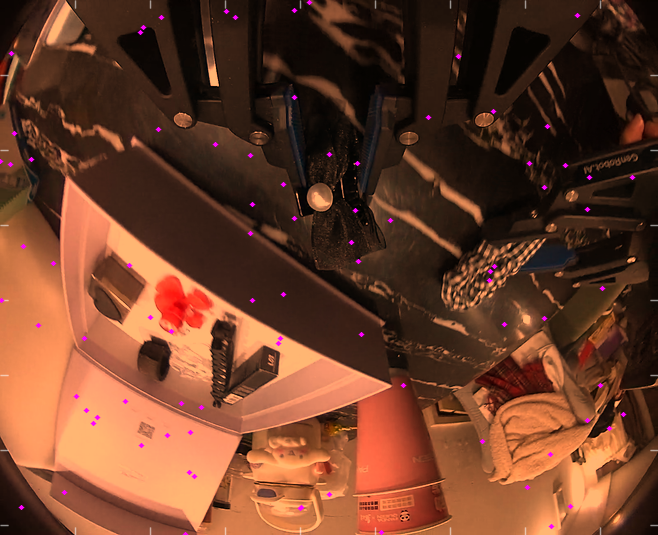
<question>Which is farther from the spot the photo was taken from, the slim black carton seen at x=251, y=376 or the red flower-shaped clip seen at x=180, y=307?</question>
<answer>slim black carton</answer>
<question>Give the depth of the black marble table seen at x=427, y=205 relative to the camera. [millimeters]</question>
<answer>141</answer>
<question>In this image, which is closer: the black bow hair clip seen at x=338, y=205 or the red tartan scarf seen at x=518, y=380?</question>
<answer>black bow hair clip</answer>
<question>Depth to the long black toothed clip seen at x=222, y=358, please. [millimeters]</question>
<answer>171</answer>
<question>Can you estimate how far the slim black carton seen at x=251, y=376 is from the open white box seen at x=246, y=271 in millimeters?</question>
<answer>125</answer>
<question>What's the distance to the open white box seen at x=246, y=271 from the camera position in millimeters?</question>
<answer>123</answer>
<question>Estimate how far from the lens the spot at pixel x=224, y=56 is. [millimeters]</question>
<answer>43</answer>
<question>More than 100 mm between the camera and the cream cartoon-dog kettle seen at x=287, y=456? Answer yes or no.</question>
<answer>yes</answer>
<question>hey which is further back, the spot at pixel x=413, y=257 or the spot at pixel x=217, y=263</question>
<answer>spot at pixel x=413, y=257</answer>
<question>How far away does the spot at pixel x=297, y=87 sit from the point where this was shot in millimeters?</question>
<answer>102</answer>
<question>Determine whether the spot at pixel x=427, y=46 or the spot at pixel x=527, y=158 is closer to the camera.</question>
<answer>spot at pixel x=427, y=46</answer>
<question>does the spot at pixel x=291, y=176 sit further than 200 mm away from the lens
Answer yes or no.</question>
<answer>no</answer>
